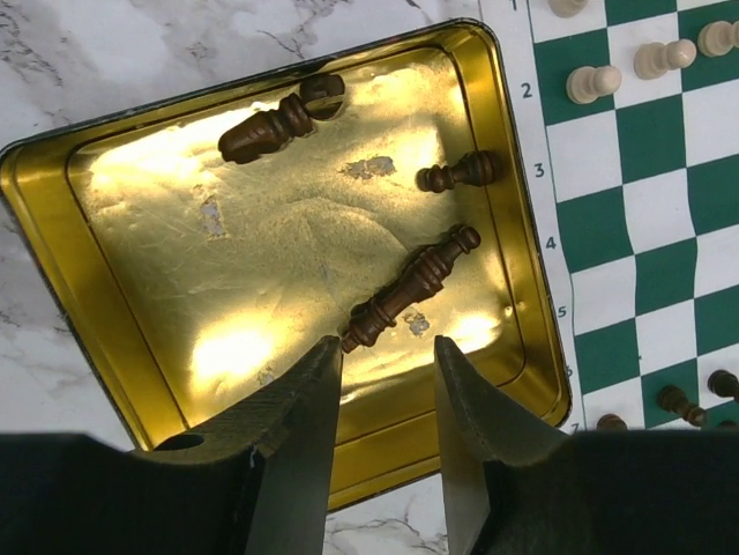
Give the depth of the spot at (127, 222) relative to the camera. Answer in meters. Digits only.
0.219
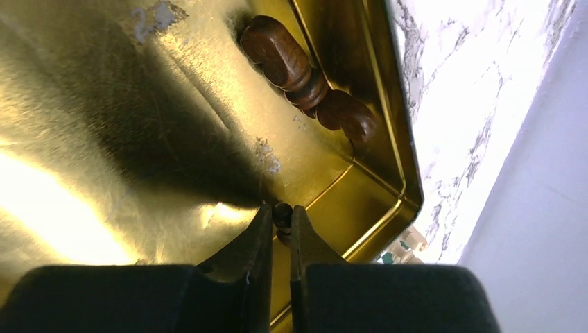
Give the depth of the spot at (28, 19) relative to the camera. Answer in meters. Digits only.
0.075
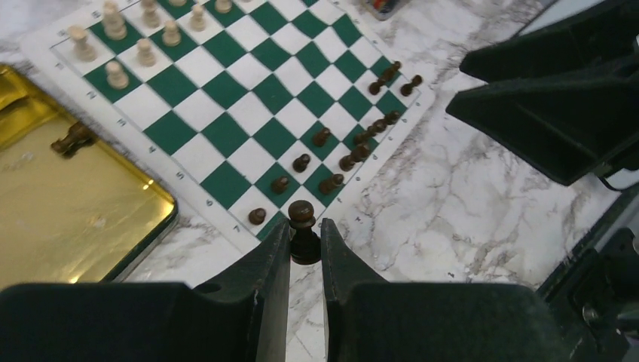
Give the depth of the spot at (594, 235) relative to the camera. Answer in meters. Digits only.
0.503
